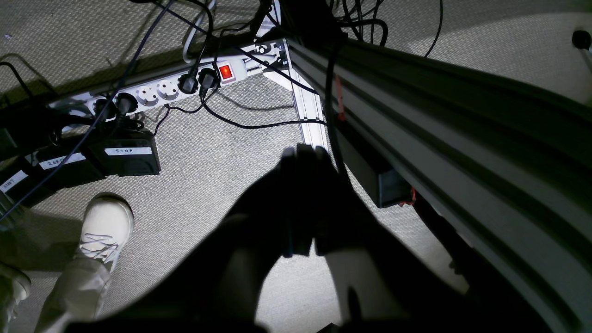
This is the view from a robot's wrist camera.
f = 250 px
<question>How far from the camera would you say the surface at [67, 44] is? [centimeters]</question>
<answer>Approximately 48.4 cm.</answer>
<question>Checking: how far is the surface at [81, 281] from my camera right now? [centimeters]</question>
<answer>Approximately 60.7 cm.</answer>
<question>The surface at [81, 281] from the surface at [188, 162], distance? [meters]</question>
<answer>Approximately 0.389 m.</answer>
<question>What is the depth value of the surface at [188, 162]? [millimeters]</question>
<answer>Approximately 635 mm.</answer>
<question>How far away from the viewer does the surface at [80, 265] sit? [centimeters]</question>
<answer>Approximately 62.6 cm.</answer>
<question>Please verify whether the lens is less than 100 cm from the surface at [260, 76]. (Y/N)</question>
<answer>Y.</answer>
